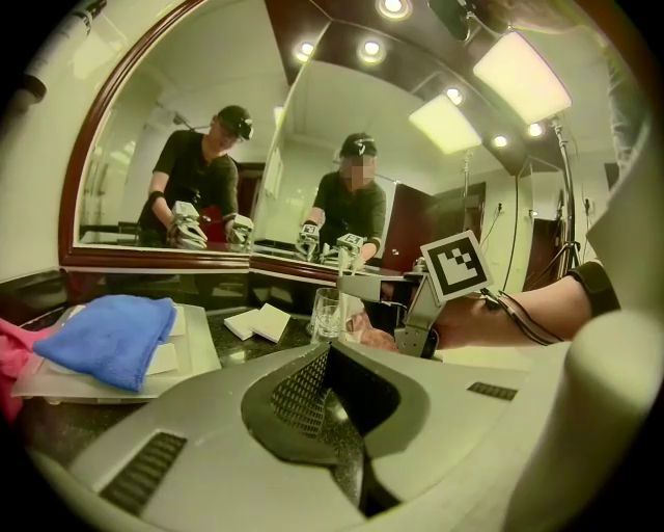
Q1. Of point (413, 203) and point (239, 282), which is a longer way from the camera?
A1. point (413, 203)

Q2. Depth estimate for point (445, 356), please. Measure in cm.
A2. approximately 28.2 cm

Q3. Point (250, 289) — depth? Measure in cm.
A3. approximately 34.9 cm

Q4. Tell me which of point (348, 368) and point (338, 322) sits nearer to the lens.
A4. point (348, 368)

